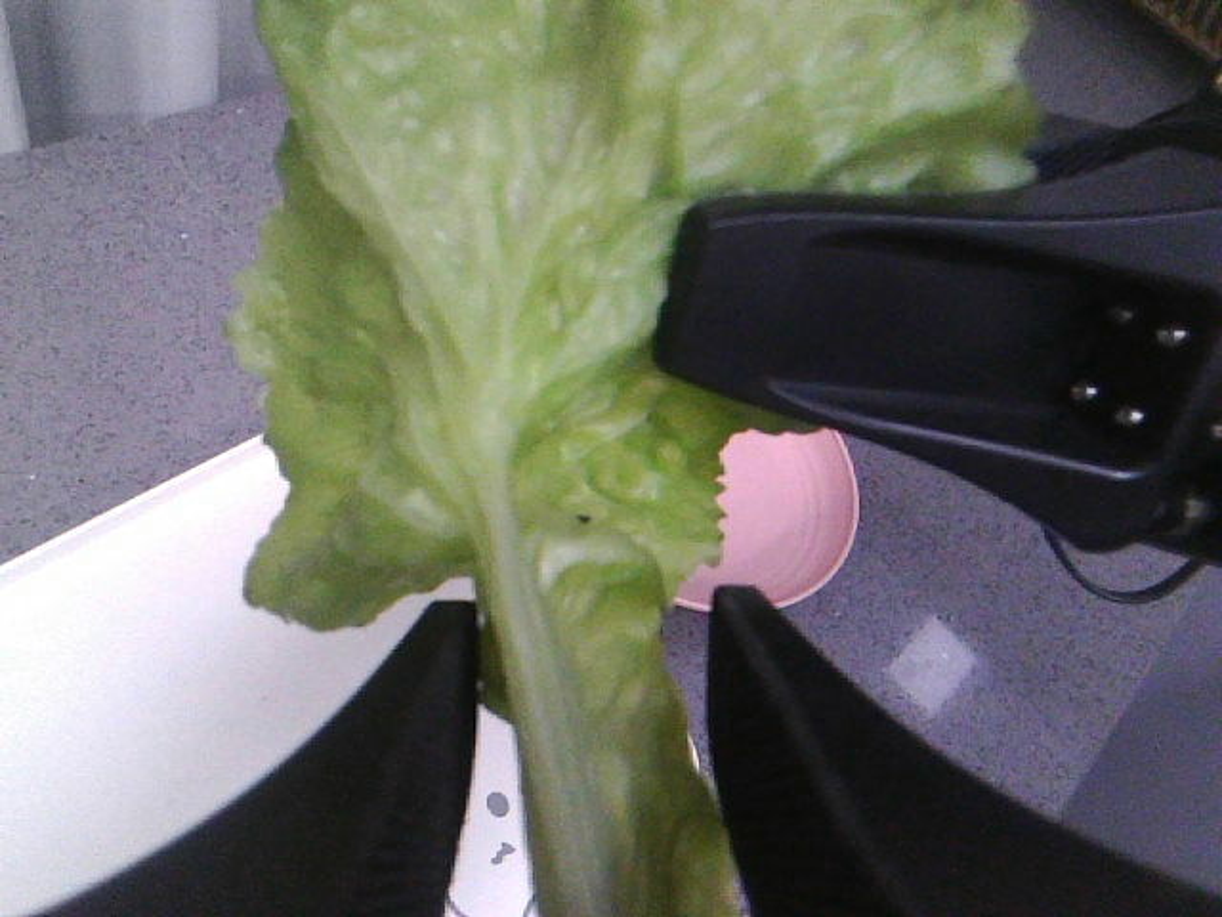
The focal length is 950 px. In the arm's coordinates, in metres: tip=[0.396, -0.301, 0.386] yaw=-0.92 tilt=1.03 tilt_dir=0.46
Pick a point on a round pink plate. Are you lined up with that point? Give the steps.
Round pink plate: pixel (787, 501)
Going straight down, the gripper lands at: (591, 657)
Error right in the picture ≈ 0.227 m
Error up in the picture ≈ 0.235 m
Picture right, in the arm's axes = (cos(yaw), sin(yaw)) = (cos(-0.92), sin(-0.92)) = (0.606, -0.796)
Picture up, in the arm's axes = (-sin(yaw), cos(yaw)) = (0.796, 0.606)
Move = error right * picture right + error up * picture up = 0.227 * (0.606, -0.796) + 0.235 * (0.796, 0.606) = (0.325, -0.038) m
Goal = tip + move = (0.396, -0.301) + (0.325, -0.038) = (0.721, -0.339) m
Distance to move = sqrt(0.325^2 + (-0.038)^2) = 0.327 m
Lined up (within 0.02 m)? 0.327 >= 0.02, so no
